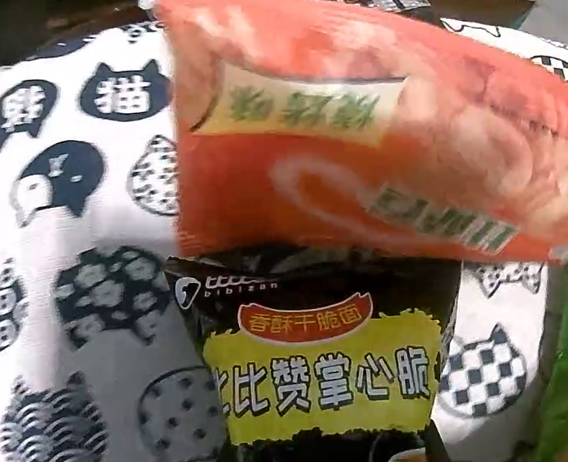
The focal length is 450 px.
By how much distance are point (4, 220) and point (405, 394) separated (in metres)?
0.154

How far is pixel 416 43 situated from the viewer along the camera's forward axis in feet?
0.257

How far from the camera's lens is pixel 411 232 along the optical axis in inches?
4.05

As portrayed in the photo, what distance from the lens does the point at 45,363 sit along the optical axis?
0.126 m

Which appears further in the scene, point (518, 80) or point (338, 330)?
point (338, 330)

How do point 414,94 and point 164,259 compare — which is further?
point 164,259

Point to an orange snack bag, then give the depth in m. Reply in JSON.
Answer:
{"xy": [405, 152], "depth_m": 0.085}

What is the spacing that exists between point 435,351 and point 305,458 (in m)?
0.040

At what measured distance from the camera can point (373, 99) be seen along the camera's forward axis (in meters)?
0.079

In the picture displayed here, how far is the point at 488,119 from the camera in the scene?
8.1 cm

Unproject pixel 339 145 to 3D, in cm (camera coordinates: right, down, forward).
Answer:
(1.1, -1.7, 8.6)

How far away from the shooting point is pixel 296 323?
0.103 meters

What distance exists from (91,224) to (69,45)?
0.097 m

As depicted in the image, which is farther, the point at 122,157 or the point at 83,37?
the point at 83,37

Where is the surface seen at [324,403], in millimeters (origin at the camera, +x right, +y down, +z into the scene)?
(9, 38, 93)

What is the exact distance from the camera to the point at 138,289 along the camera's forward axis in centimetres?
14.2

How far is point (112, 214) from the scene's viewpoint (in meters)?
0.151

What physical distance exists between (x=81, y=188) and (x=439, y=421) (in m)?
0.156
